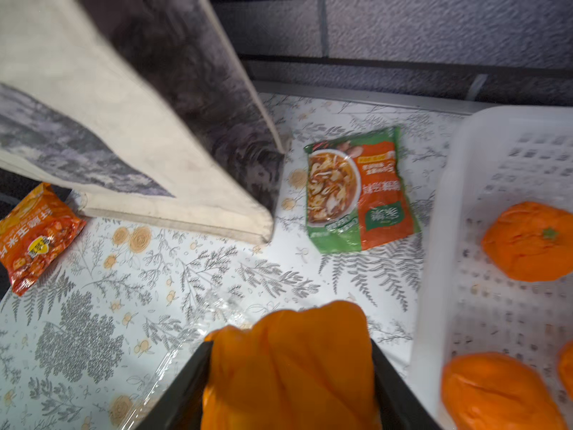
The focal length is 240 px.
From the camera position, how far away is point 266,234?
31.4 cm

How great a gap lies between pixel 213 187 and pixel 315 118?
0.202 m

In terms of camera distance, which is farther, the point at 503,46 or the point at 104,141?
the point at 503,46

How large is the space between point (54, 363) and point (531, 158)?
1.932 ft

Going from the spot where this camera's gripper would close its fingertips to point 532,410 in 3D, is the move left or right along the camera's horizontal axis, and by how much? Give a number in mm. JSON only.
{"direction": "right", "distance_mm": 154}

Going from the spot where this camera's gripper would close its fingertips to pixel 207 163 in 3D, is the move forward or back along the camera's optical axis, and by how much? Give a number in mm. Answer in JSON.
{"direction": "forward", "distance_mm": 100}

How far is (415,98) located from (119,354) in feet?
1.709

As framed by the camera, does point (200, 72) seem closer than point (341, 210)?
Yes

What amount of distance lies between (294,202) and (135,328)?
261mm

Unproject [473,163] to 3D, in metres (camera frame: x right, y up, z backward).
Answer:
(0.160, 0.041, -0.209)

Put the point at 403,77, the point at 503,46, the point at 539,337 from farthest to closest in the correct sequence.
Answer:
the point at 403,77 > the point at 503,46 > the point at 539,337

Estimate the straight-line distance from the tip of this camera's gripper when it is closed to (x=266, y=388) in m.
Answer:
0.020

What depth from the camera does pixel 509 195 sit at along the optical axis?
9.35 inches

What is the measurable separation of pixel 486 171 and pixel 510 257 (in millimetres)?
73

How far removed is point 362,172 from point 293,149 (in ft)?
0.366

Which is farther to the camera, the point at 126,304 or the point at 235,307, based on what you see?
the point at 126,304

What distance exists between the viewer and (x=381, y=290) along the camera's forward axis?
263 millimetres

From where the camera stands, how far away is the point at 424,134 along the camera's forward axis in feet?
1.028

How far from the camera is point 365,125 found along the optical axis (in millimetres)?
339

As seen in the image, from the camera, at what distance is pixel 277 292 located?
0.946 ft

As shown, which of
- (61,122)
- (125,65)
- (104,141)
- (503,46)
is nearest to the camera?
(125,65)

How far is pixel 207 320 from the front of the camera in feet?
0.970

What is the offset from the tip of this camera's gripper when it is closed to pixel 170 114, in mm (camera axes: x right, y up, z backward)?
(-72, 110, -56)

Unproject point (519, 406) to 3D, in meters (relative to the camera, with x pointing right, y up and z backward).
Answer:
(0.147, -0.113, -0.153)

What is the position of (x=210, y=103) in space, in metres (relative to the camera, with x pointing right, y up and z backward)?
(-0.073, 0.100, -0.231)

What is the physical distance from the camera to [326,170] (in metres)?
0.318

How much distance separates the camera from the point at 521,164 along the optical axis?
0.698 feet
